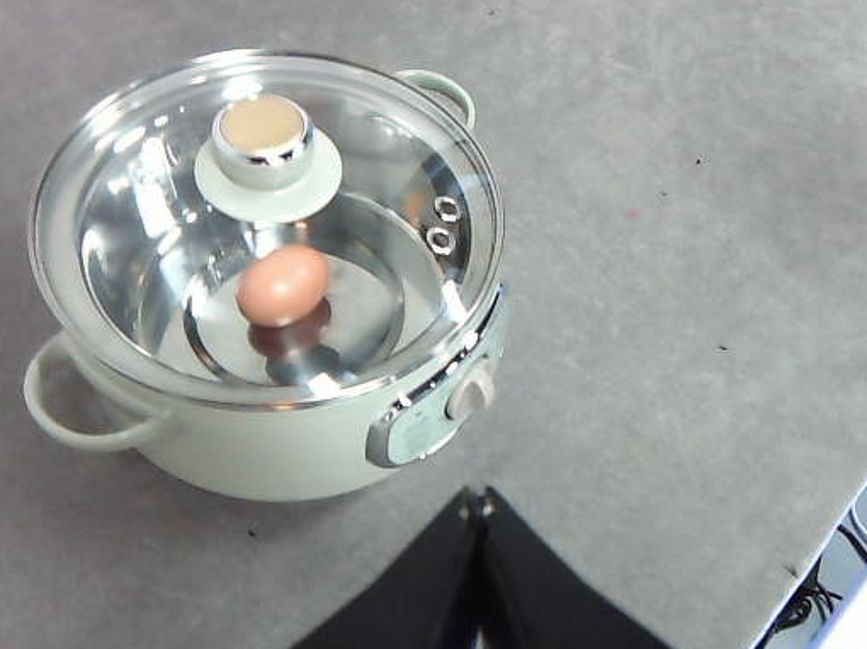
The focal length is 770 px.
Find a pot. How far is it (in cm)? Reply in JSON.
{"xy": [286, 451], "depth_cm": 38.7}
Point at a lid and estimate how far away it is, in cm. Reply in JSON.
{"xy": [141, 238], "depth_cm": 44.0}
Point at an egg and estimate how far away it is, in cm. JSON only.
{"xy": [283, 287], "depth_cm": 45.6}
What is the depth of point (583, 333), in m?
0.56
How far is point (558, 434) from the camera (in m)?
0.51
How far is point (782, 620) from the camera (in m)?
0.47
